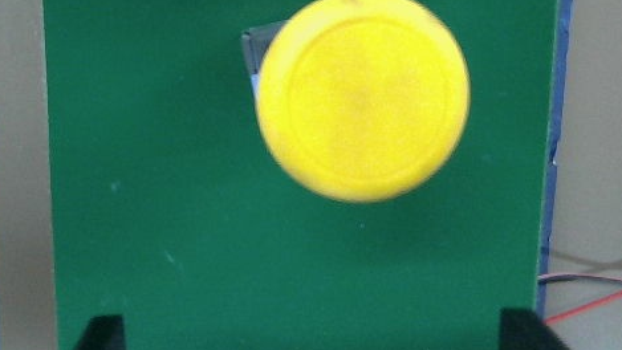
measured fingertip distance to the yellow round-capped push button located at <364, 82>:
73 millimeters.
